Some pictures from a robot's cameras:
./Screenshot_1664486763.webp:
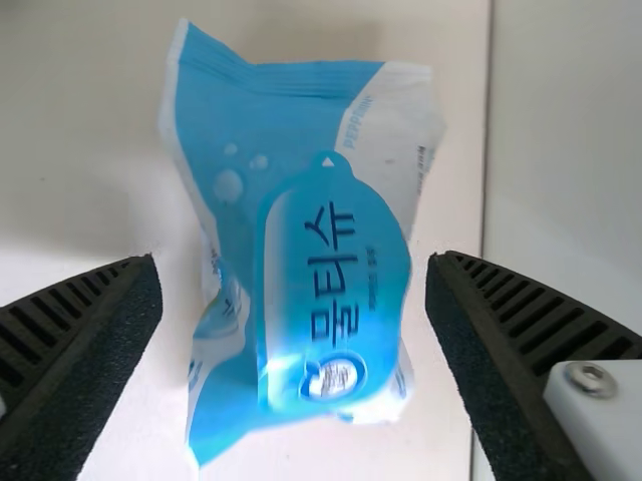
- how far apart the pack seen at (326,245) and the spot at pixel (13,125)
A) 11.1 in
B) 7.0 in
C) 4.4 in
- C)
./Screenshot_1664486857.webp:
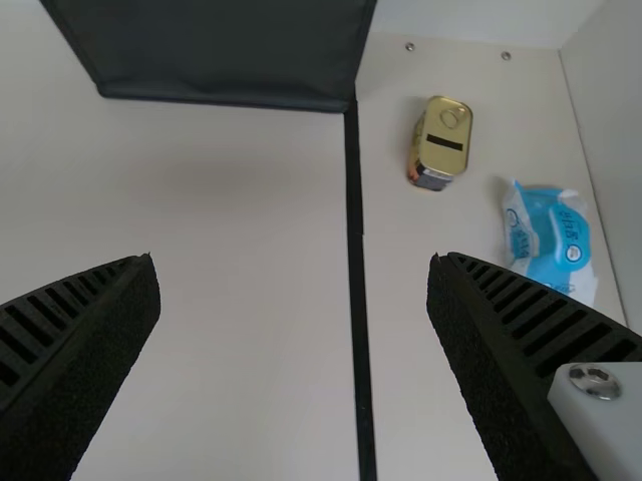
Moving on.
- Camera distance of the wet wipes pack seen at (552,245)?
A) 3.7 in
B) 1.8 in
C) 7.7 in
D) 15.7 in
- D)
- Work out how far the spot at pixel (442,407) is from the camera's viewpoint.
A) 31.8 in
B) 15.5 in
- B)
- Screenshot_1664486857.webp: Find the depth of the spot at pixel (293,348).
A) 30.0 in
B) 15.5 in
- B)
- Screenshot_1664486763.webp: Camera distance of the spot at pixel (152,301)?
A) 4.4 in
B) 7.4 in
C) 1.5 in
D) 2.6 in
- A)
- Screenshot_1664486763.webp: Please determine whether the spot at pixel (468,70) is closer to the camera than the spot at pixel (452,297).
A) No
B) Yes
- A)
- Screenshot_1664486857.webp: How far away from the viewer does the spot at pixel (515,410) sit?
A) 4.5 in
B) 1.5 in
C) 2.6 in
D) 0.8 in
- C)
